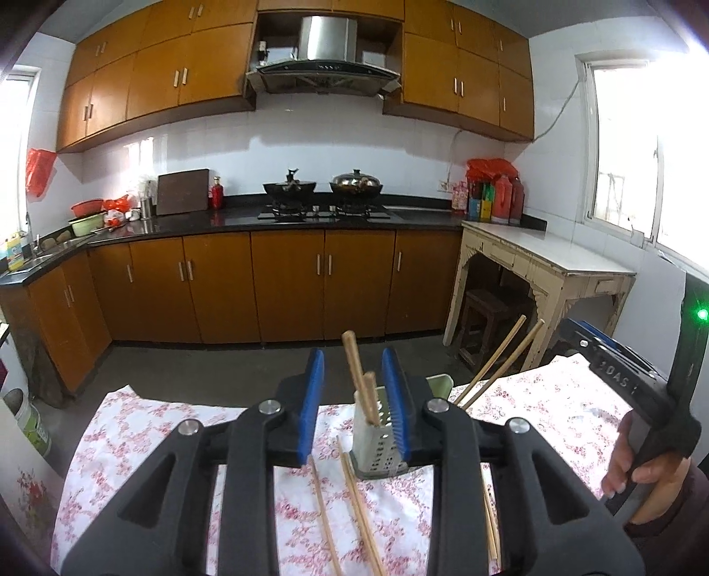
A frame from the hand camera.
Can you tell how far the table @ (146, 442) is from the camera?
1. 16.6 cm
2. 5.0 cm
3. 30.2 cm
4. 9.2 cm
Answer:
3.
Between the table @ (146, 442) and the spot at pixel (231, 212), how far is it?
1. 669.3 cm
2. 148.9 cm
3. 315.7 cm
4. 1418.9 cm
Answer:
2.
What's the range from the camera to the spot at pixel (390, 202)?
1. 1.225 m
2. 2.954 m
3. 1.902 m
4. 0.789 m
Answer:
3.
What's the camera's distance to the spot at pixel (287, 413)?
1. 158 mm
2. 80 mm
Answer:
2.
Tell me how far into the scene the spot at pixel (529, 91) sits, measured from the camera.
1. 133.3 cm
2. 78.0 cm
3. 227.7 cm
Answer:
1.
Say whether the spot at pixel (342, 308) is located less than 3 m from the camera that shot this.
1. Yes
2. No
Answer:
1.
